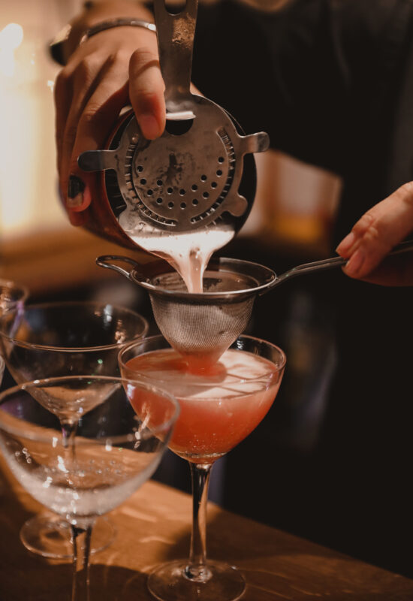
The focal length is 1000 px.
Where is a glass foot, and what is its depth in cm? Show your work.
Pixel: (60, 536)
Edge pixels: (20, 536), (115, 536)
Span in pixels = 115 - 20 = 95 px
Actual span ~ 5.9 cm
Depth = focal length * actual span / span in pixels = 1000 * 5.9 / 95 = 62.1 cm
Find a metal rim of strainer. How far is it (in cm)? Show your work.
Pixel: (194, 298)
Edge pixels: (96, 262), (272, 283)
Span in pixels = sqrt((272 - 96)**2 + (283 - 262)**2) = 177 px
Actual span ~ 10.4 cm
Depth = focal length * actual span / span in pixels = 1000 * 10.4 / 177 = 58.8 cm
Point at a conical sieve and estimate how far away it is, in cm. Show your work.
Pixel: (203, 309)
Edge pixels: (96, 261), (251, 311)
Span in pixels = sqrt((251 - 96)**2 + (311 - 261)**2) = 163 px
Actual span ~ 9.5 cm
Depth = focal length * actual span / span in pixels = 1000 * 9.5 / 163 = 58.3 cm
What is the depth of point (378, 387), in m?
0.902
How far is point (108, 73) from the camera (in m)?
0.624
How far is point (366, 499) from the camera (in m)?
0.861
